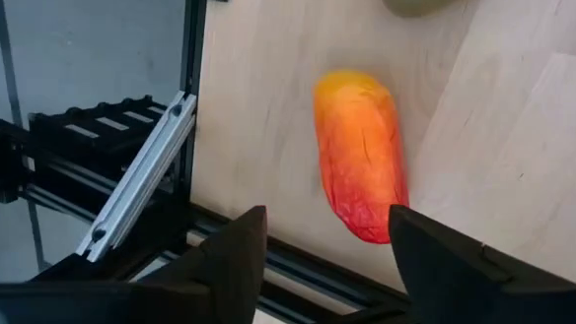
Out of point (x=88, y=51) and the black frame rail located at (x=188, y=58), closest to the camera is the black frame rail located at (x=188, y=58).
Out of point (x=86, y=266) and point (x=200, y=175), closest to the camera is point (x=86, y=266).
Out of point (x=133, y=238) and point (x=346, y=22), closest to the camera is point (x=346, y=22).
In this image, the depth of point (x=230, y=242) is roughly 3.0 in.
Seen from the camera, point (x=411, y=264) lies at a depth of 3.5 in.
